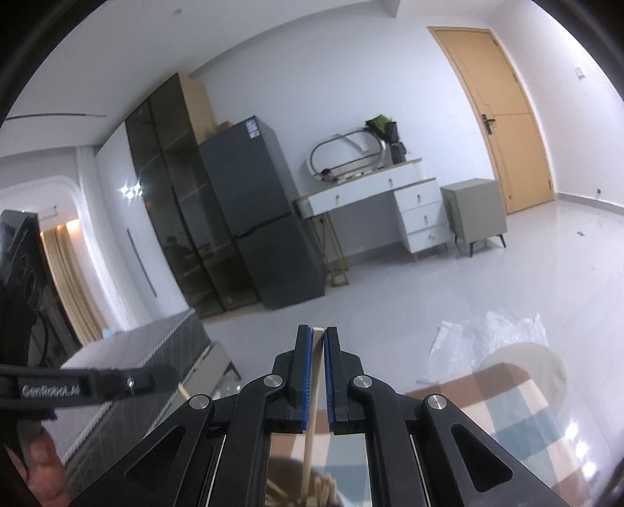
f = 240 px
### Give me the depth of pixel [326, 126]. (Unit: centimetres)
The distance between the lens and pixel [326, 126] is 180.7 cm.

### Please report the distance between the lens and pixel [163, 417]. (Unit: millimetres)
Relative to the camera, pixel [163, 417] sits at a depth of 608 mm.

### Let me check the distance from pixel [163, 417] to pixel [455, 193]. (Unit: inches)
The distance separating pixel [163, 417] and pixel [455, 193] is roughly 73.9 in.

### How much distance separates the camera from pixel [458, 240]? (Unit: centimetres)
The camera is separated from pixel [458, 240] by 174.8 cm.

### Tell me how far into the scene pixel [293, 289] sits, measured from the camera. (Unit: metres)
Pixel [293, 289] appears at a camera distance of 1.790 m.

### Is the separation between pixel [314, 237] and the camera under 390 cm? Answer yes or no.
yes

